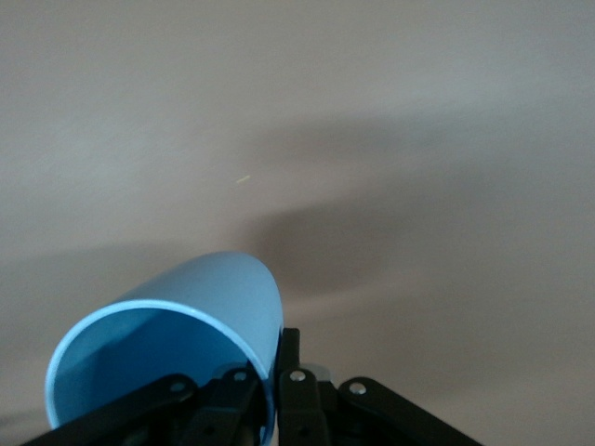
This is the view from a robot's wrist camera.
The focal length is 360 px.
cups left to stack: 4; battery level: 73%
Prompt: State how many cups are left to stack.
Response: There are 4 cups left to stack.

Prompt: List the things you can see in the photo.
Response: A blue cup, a black gripper and a plain greyish surface are in view.

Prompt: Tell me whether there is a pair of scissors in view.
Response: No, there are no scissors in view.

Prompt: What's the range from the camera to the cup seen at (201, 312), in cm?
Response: 11.1

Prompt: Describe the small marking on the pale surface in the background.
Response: A short, thin yellowish streak

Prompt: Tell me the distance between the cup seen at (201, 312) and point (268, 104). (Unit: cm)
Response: 20.3

